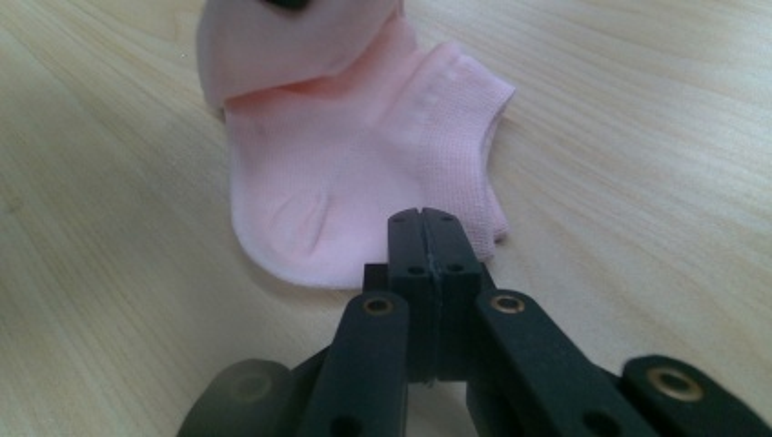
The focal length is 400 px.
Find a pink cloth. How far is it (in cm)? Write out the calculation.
Location: (361, 142)
Edge pixels: (232, 182), (493, 124)
Size in pixels = √((493 − 232)² + (182 − 124)²) = 267 px
Physical size ≈ 8.6 cm
Distance = focal length × physical size / size in pixels = 400 × 8.6 / 267 = 12.9 cm
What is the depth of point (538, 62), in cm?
15.7
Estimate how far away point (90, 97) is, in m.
0.161
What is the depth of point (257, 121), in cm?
13.9
